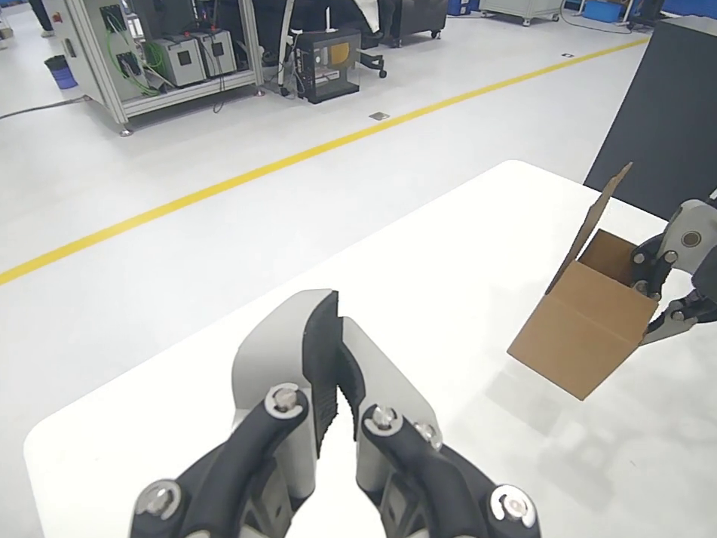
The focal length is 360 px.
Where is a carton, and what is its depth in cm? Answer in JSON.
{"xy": [578, 329], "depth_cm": 30.0}
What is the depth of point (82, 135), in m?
2.540
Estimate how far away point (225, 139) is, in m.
2.392
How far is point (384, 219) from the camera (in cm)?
177.4
